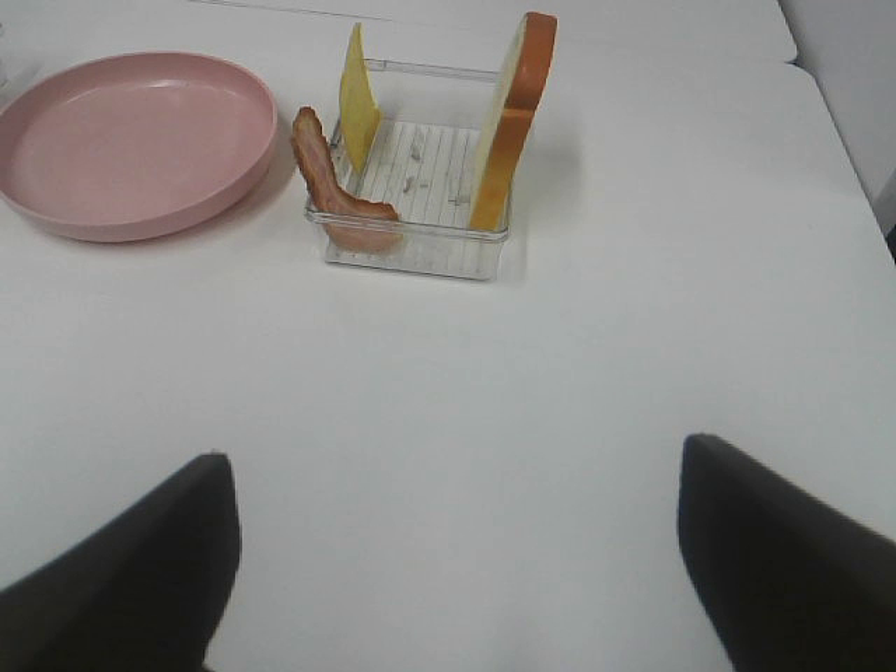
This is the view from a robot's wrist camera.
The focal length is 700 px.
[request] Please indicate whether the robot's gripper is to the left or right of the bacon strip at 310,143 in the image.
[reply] right
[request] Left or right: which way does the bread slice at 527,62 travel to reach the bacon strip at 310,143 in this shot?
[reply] left
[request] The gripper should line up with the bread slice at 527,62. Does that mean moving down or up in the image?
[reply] up
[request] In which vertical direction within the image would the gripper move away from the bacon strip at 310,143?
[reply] down
